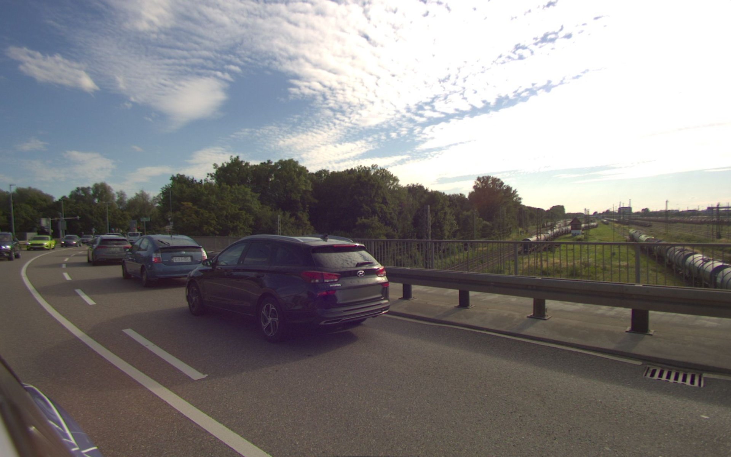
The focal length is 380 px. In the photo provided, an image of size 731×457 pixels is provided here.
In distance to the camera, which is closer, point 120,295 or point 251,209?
point 120,295

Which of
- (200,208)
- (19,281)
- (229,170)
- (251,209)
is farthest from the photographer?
(229,170)

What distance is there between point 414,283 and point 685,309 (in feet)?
13.0

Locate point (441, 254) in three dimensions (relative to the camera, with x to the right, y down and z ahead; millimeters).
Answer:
(2235, 725, 10388)

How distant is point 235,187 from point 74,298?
7205cm

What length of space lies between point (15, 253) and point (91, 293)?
19843mm

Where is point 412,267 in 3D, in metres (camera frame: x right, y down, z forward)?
(1.10, 0.83, 7.97)

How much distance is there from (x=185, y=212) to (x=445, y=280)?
191ft

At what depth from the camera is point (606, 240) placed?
302 inches

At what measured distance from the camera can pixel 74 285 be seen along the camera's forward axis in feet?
38.0

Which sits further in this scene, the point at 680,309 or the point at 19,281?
the point at 19,281

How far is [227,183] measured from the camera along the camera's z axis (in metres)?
77.6

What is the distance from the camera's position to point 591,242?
7.88 m

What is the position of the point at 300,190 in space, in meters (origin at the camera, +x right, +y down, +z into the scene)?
(-12.02, -7.11, 76.48)

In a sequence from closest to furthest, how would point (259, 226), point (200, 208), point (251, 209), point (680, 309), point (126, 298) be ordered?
point (680, 309) → point (126, 298) → point (200, 208) → point (251, 209) → point (259, 226)

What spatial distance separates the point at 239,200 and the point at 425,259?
195 ft

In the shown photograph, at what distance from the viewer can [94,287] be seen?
1116cm

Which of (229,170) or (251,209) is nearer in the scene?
(251,209)

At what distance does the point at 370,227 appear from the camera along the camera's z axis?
63.4 metres

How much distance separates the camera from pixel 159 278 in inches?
409

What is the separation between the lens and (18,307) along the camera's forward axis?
8030 millimetres

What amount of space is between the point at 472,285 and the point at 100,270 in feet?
56.0

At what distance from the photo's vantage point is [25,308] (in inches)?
308
